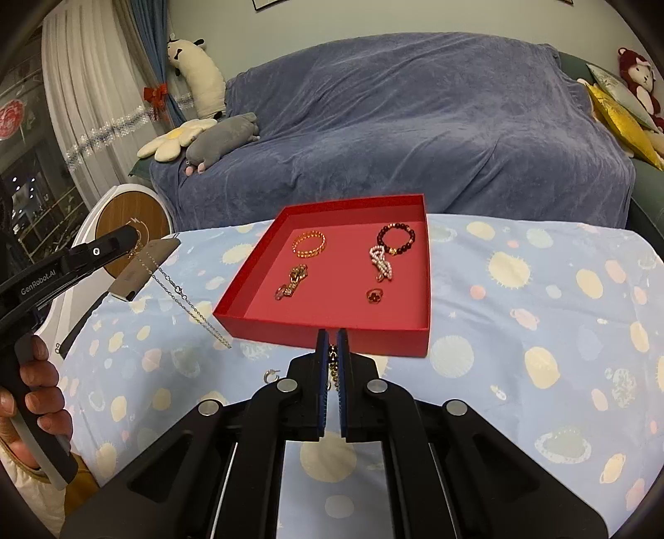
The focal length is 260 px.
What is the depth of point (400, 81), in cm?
89.5
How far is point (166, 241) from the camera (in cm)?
56.1
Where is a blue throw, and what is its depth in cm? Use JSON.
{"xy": [480, 124], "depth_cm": 72.4}
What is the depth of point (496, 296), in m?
0.254
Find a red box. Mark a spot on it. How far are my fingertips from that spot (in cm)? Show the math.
Where the fingertips would meet: pixel (334, 339), depth: about 12.9 cm
Red box: pixel (330, 300), depth: about 31.8 cm
Ahead = object depth - fingertip depth = 31.8 - 12.9 = 18.9 cm
Right of the fingertips: about -0.3 cm
Down from the fingertips: about 0.2 cm
Straight-line distance = sqrt(ahead^2 + right^2 + down^2) = sqrt(18.9^2 + (-0.3)^2 + 0.2^2) = 18.9 cm
